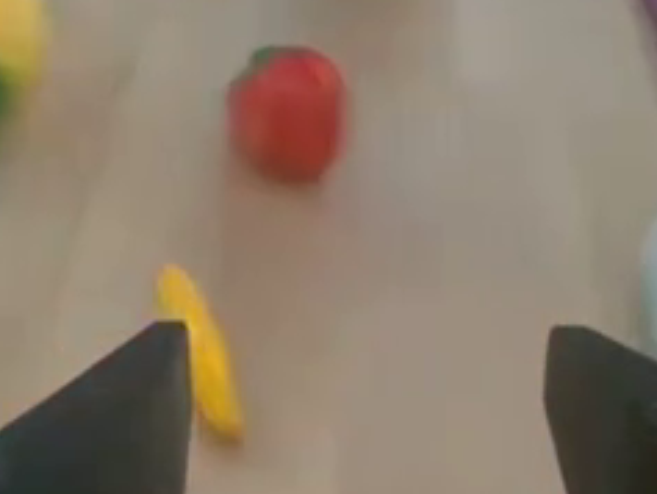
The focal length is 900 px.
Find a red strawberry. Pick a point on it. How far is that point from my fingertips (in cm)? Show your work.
Where the fingertips would meet: pixel (352, 379), depth ≈ 10.9 cm
Red strawberry: pixel (284, 95), depth ≈ 32.6 cm
Forward = object depth − fingertip depth = 32.6 − 10.9 = 21.7 cm
Right of the fingertips ≈ -0.4 cm
Down from the fingertips ≈ -6.5 cm
Straight-line distance = √(forward² + right² + down²) = √(21.7² + (-0.4)² + (-6.5)²) = 22.7 cm
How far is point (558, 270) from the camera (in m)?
0.34
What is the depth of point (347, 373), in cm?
29.4
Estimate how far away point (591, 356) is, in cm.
9.5
